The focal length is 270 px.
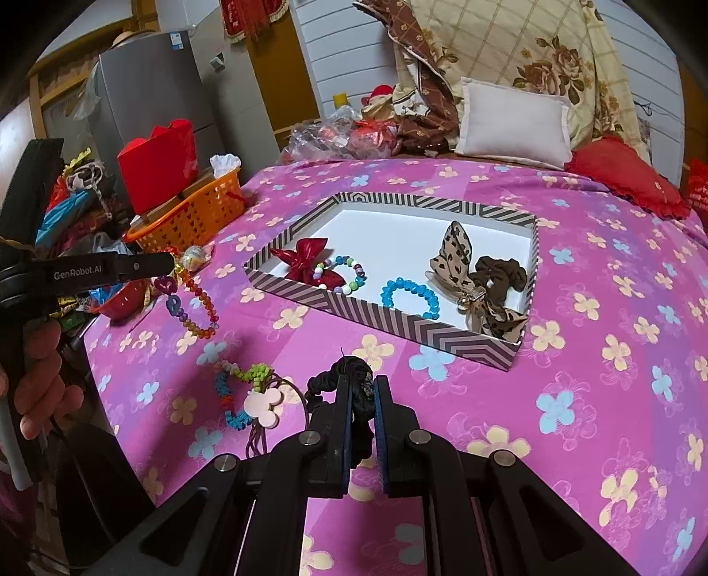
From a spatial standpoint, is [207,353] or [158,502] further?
[207,353]

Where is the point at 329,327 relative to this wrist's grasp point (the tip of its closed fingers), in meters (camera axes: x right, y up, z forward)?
(-0.028, 0.024, 0.149)

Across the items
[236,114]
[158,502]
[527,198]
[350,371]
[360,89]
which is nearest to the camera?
[350,371]

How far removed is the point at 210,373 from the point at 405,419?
25.4 centimetres

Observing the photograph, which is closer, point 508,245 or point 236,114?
point 508,245

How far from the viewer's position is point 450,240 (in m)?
0.26

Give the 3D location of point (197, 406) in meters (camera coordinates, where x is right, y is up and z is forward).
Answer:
(-0.163, -0.095, 0.236)

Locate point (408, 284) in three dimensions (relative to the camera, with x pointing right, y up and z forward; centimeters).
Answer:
(5.6, 3.2, 28.5)

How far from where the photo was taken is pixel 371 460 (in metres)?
0.18

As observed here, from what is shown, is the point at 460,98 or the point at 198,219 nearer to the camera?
the point at 198,219

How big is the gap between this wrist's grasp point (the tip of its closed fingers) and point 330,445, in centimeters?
5.5

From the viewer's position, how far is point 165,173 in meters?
0.43

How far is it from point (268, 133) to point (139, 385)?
1.54 metres

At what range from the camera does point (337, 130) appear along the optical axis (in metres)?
0.89

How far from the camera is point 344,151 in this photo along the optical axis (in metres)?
0.87

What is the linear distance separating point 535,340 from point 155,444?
1.293ft

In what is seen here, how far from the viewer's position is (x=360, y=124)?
33.95 inches

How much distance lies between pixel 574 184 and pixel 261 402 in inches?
26.91

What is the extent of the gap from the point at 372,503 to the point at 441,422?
78 mm

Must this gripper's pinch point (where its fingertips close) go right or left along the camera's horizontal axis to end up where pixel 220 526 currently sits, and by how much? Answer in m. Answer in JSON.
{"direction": "left", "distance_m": 0.031}

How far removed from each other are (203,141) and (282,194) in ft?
3.07

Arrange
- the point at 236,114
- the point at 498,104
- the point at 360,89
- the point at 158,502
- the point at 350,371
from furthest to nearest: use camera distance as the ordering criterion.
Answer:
the point at 236,114 > the point at 360,89 > the point at 498,104 > the point at 158,502 > the point at 350,371

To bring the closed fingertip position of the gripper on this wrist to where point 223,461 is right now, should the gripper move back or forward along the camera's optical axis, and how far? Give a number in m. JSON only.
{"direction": "back", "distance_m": 0.068}

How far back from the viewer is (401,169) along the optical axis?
1.999 ft

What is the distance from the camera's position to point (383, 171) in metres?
0.62

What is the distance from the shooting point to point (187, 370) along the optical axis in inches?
10.91

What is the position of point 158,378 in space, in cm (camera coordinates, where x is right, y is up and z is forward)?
(-25.4, -8.1, 27.6)
